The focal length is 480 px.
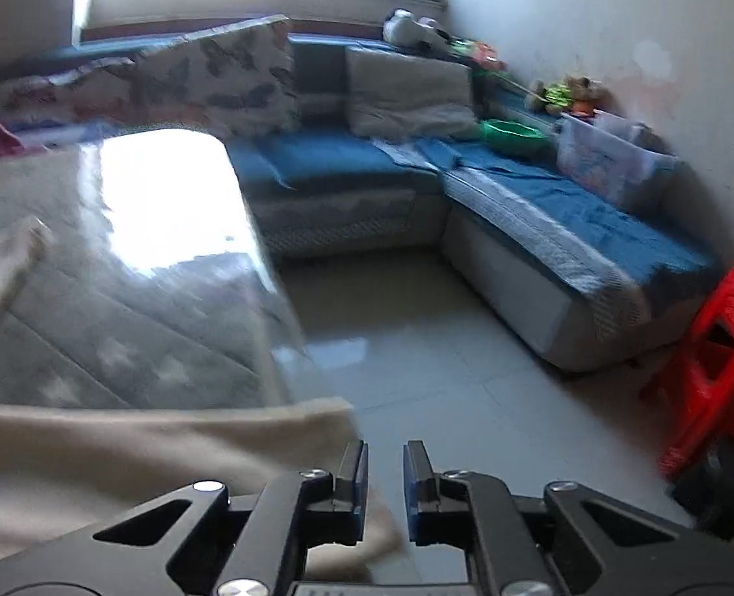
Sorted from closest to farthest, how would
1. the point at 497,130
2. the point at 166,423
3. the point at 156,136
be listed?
the point at 166,423, the point at 156,136, the point at 497,130

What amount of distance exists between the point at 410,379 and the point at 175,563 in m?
1.235

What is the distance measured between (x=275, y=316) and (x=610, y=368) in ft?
4.659

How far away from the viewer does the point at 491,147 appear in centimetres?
193.4

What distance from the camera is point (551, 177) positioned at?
1749 mm

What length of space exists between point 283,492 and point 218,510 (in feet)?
0.043

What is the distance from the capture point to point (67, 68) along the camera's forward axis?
4.956ft

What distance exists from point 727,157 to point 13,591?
77.76 inches

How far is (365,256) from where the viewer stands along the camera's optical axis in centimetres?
178.8

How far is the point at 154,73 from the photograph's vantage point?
1605mm

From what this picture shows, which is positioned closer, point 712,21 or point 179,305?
point 179,305

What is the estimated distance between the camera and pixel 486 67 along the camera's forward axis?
225.0 centimetres

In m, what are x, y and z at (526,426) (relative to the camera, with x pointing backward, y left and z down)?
(-1.173, -0.411, 0.329)

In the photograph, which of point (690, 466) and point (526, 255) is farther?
point (526, 255)

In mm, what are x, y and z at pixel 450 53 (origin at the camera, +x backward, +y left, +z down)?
(-2187, -403, -1234)

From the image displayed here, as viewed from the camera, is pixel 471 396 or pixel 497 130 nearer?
pixel 471 396

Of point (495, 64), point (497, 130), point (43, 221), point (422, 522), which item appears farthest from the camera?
point (495, 64)

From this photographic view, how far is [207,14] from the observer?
2234mm

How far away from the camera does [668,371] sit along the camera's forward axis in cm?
119.5

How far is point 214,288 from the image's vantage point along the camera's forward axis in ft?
1.013

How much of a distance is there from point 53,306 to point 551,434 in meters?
1.178

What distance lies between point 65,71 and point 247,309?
6.265ft

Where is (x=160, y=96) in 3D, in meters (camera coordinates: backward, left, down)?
(-1.640, 0.796, -0.789)
